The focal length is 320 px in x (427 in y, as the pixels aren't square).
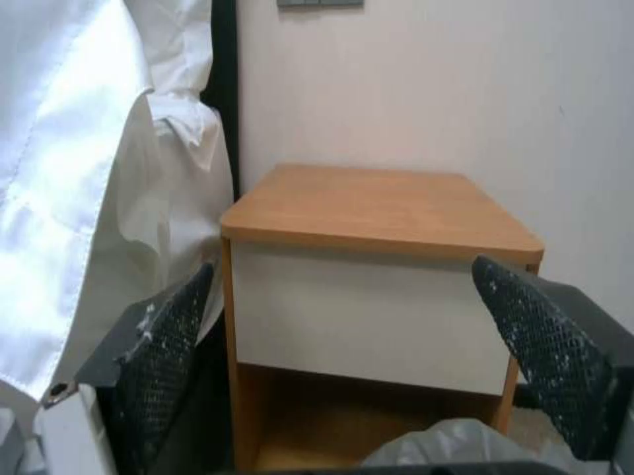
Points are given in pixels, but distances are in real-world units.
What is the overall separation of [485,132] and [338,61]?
0.322m

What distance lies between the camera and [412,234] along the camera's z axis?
15.29 inches

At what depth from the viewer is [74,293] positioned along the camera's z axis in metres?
0.116

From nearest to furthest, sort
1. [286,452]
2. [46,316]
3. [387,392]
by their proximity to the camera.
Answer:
[46,316], [286,452], [387,392]

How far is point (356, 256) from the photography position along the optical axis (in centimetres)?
40.4

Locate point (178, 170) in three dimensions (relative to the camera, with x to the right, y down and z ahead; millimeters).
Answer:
(-200, -78, 452)

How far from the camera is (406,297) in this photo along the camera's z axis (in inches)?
16.21

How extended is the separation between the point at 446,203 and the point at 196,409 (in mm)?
548

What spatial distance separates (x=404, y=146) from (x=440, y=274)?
13.31 inches

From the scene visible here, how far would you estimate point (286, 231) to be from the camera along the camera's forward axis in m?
0.393

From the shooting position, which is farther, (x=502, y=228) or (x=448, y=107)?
(x=448, y=107)

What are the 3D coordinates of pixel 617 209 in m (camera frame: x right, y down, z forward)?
(0.631, -0.054, 0.669)

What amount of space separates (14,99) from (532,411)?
3.304ft

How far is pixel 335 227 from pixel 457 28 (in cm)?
43.8

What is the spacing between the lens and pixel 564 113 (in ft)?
2.066

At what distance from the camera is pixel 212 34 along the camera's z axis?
609 mm

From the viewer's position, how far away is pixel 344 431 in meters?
0.650

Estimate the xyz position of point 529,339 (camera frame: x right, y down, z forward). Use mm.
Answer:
(62, 21, 93)

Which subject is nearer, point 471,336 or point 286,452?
point 471,336

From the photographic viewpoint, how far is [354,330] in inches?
17.06

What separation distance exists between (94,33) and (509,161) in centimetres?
72.9

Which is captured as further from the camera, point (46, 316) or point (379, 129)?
point (379, 129)

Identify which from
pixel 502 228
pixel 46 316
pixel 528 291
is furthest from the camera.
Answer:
pixel 502 228
